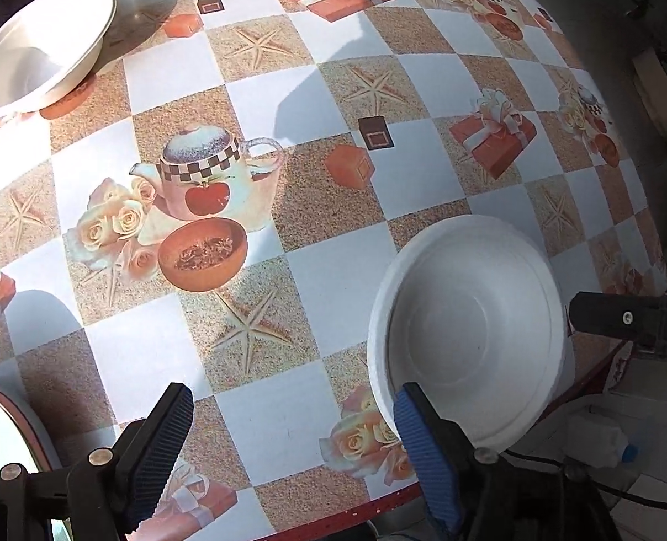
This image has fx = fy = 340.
(1) Which is nearer to the camera, would you say: the surface at (444, 141) or the surface at (215, 264)? Answer in JSON.
Solution: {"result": "surface at (215, 264)"}
(2) How far off is the surface at (139, 67) from whoever took this picture? Use metres. Answer in JSON.
Solution: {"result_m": 0.172}
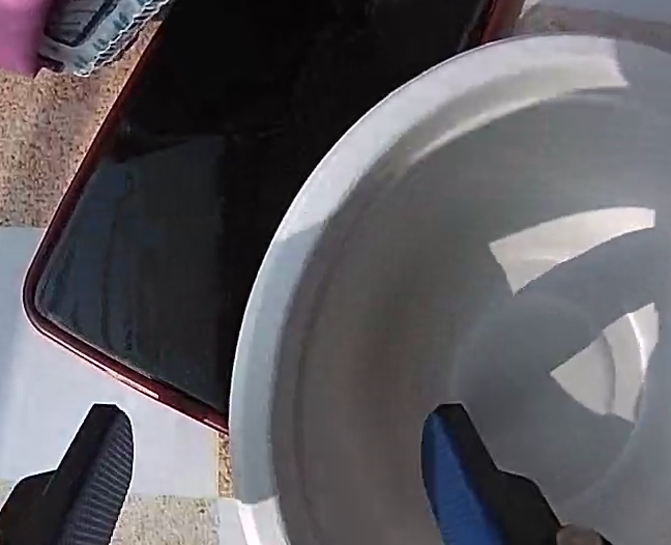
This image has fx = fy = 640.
(3) Which is nearer to the camera, would you say: the surface at (648, 53) or the surface at (281, 76)? Answer in JSON.
Solution: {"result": "surface at (648, 53)"}
(4) How far off is the surface at (55, 303) from whoever took this picture? Use metres. Answer in JSON.
Solution: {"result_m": 0.122}
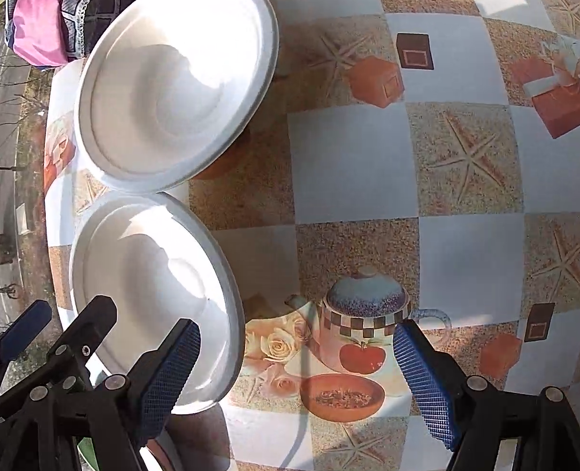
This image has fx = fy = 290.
(5) Which is nearer to the camera, would you say: the surface at (207, 453) or the surface at (358, 254)? Answer in JSON.
Solution: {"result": "surface at (358, 254)"}
(6) How far off is the surface at (382, 16) from whoever took this picture? Use metres. Answer in JSON.
Solution: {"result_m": 0.131}
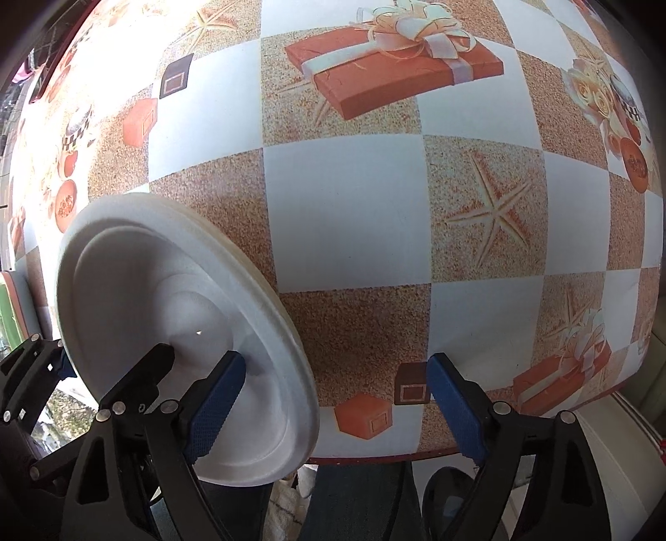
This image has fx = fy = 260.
(7) Which is nearer to the camera, would you say: the surface at (291, 365) or the surface at (478, 248)? Answer in JSON.
Solution: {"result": "surface at (291, 365)"}
(8) How far off is the surface at (381, 220) from whoever took this picture? Use metres. Answer in JSON.
Solution: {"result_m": 0.093}
